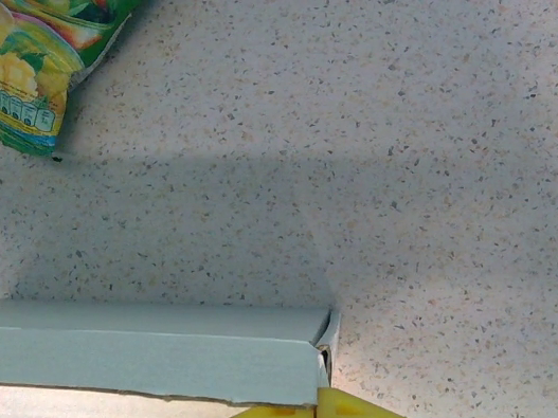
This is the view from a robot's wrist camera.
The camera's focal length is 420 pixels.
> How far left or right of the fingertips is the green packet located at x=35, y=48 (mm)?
153 millimetres left
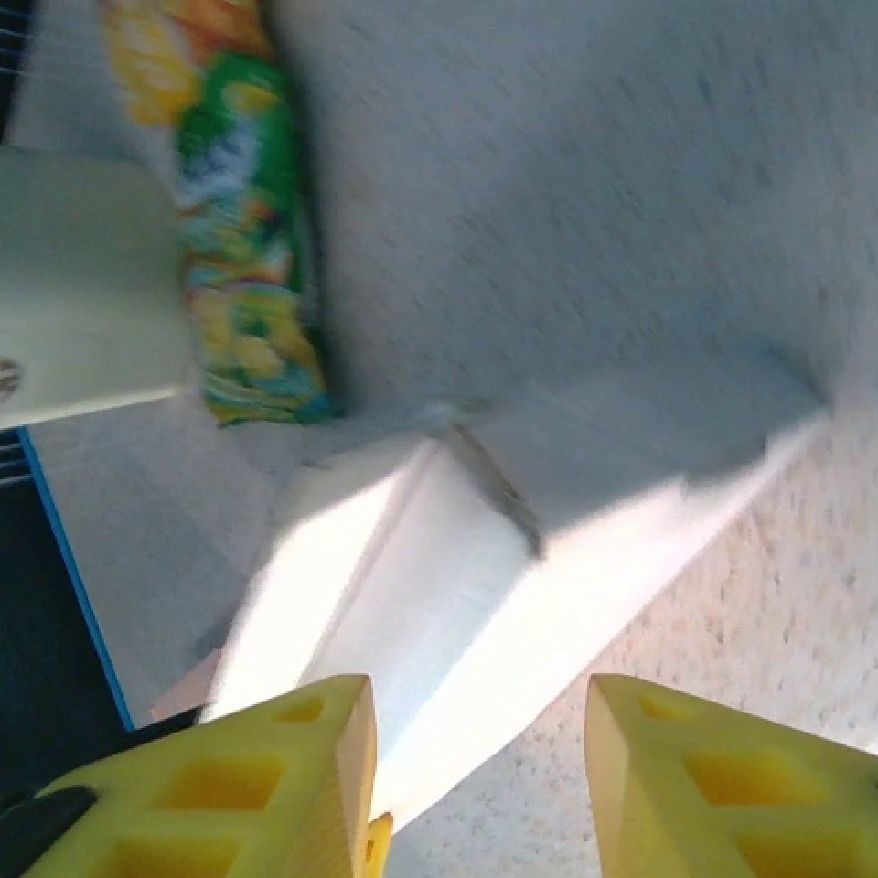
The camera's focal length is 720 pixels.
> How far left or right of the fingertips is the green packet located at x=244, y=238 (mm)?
102 millimetres left
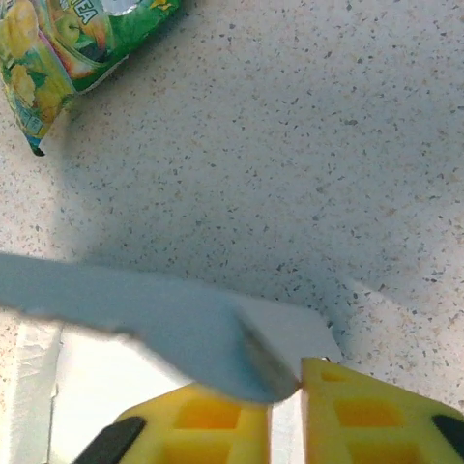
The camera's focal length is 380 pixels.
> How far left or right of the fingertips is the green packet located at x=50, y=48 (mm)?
153 millimetres left
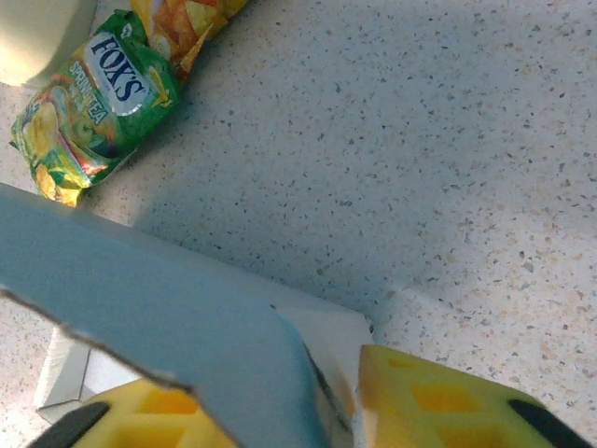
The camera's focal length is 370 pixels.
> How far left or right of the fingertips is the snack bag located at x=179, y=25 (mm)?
85 millimetres left
